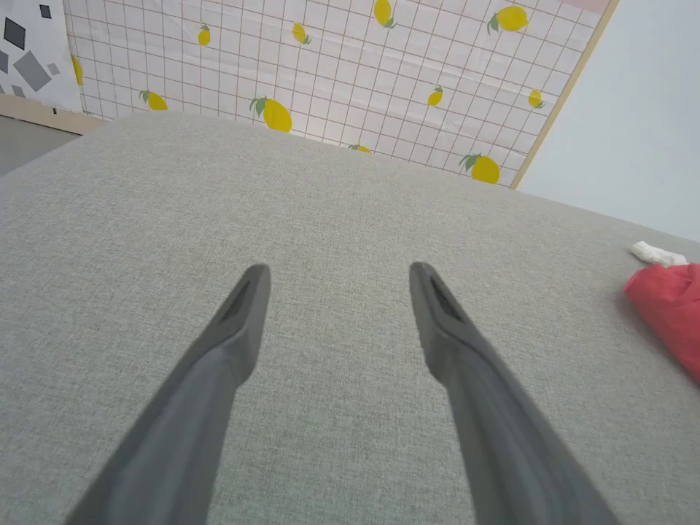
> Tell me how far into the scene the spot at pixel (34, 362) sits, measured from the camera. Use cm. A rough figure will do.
roughly 16 cm
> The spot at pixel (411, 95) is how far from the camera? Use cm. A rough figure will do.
roughly 87 cm
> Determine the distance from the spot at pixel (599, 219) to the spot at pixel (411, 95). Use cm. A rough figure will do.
roughly 56 cm
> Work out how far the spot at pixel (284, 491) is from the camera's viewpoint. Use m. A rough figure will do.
roughly 0.16 m
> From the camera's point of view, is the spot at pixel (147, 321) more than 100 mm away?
yes
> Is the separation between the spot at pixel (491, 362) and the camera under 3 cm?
no
